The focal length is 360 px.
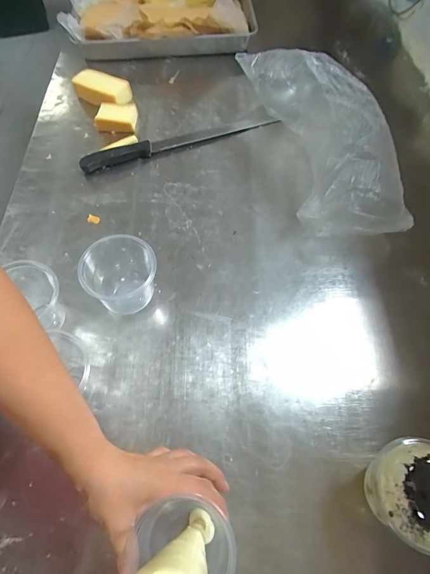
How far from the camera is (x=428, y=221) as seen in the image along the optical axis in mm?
599

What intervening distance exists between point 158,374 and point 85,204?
1.043 feet

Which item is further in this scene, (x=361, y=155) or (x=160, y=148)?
(x=160, y=148)

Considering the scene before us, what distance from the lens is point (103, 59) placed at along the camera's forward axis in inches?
30.57

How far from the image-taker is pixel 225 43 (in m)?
0.743

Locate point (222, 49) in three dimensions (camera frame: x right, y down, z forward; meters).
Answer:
(0.016, -0.504, 0.758)

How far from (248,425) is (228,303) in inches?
6.47

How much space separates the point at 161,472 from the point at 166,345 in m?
0.170

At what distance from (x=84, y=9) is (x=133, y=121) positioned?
0.359 metres

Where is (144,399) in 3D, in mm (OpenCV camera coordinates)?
(-86, 138, 440)

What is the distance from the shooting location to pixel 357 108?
54.0cm

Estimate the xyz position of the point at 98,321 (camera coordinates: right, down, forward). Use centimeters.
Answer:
(-16.1, 4.8, 49.4)

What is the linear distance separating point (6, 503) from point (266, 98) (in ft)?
2.442

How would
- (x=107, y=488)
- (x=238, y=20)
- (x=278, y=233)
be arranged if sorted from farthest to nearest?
(x=238, y=20) → (x=278, y=233) → (x=107, y=488)

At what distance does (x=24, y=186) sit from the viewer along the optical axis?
1.984 feet

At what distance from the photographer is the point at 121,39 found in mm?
738

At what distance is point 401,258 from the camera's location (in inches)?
21.76

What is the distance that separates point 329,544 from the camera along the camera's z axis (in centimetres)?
37.6

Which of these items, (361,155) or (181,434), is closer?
(181,434)

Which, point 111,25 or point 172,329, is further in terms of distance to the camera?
point 111,25

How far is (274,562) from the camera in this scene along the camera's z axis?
1.207 feet

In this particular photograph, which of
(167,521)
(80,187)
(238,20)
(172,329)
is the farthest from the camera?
(238,20)

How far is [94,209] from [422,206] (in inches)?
22.38
